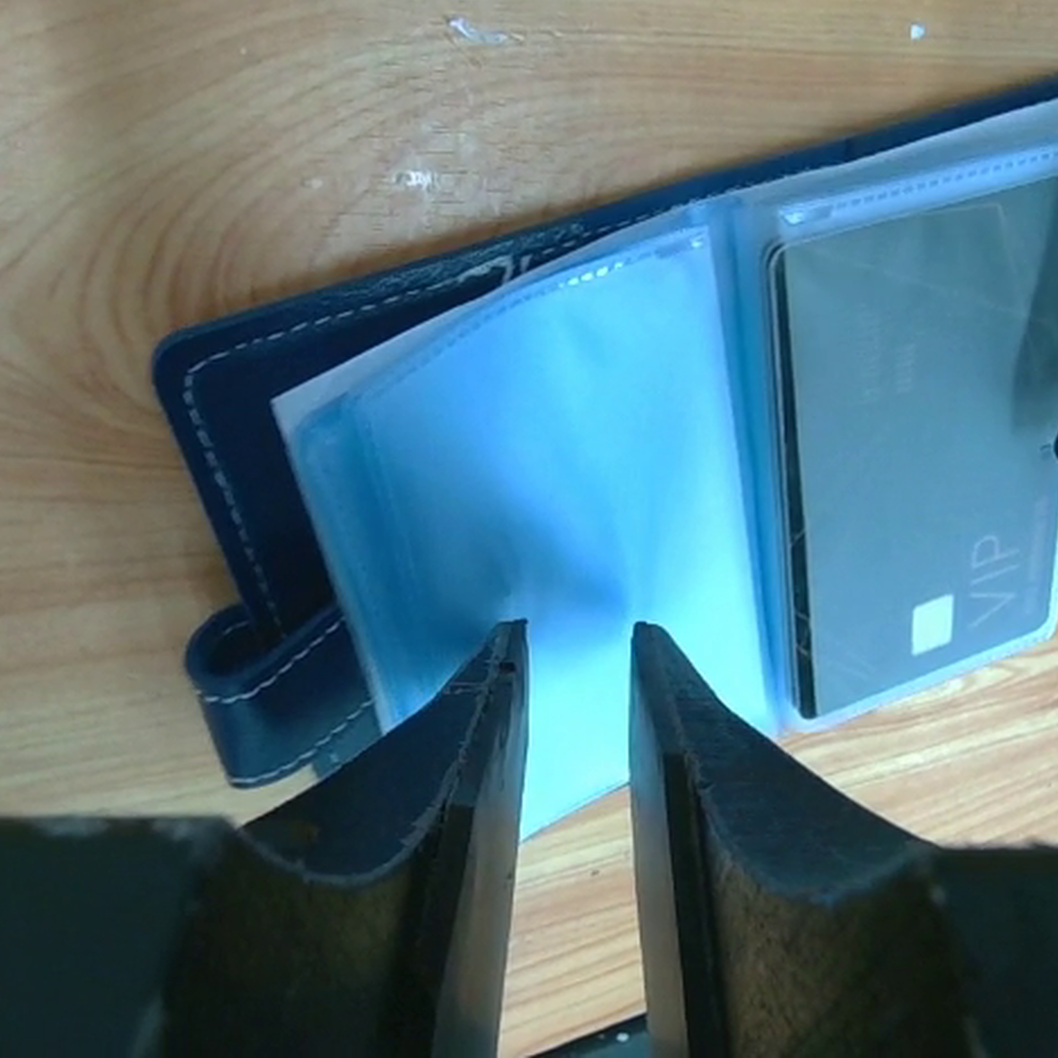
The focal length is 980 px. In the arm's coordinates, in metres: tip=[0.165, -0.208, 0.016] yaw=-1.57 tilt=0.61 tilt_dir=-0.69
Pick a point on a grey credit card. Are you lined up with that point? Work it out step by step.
Grey credit card: pixel (930, 301)
Where the gripper would land if lowered vertically: (571, 634)
Gap right in the image ≈ 0.054 m
Gap up in the image ≈ 0.049 m
Image right, in the arm's axes = (cos(yaw), sin(yaw)) = (cos(-1.57), sin(-1.57)) = (0.001, -1.000)
Image up, in the arm's axes = (-sin(yaw), cos(yaw)) = (1.000, 0.001)
Move = gap right × image right + gap up × image up = 0.054 × (0.001, -1.000) + 0.049 × (1.000, 0.001) = (0.049, -0.054) m
Goal = tip + move = (0.165, -0.208) + (0.049, -0.054) = (0.214, -0.262) m
Length of the move = √(0.049² + (-0.054)²) = 0.073 m
Lined up (within 0.02 m)? 0.073 ≥ 0.02, so no
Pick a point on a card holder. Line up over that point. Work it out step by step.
Card holder: pixel (270, 652)
Where the gripper would land if lowered vertically: (571, 634)
Gap right in the image ≈ -0.044 m
Gap up in the image ≈ 0.007 m
Image right, in the arm's axes = (cos(yaw), sin(yaw)) = (cos(-1.57), sin(-1.57)) = (0.001, -1.000)
Image up, in the arm's axes = (-sin(yaw), cos(yaw)) = (1.000, 0.001)
Move = gap right × image right + gap up × image up = -0.044 × (0.001, -1.000) + 0.007 × (1.000, 0.001) = (0.007, 0.044) m
Goal = tip + move = (0.165, -0.208) + (0.007, 0.044) = (0.172, -0.164) m
Length of the move = √(0.007² + 0.044²) = 0.045 m
Lined up to begin with (within 0.02 m)? 0.045 ≥ 0.02, so no
